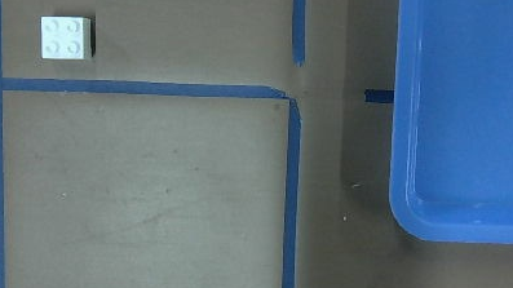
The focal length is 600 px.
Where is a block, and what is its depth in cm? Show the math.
Pixel: (63, 34)
Edge pixels: (41, 37), (89, 37)
Span in the image = 89 - 41 = 48 px
Real span ≈ 3.6 cm
Distance = focal length * real span / span in the image = 600 * 3.6 / 48 = 45.0 cm
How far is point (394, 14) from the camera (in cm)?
47.7
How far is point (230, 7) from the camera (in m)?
0.476
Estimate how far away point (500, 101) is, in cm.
48.5
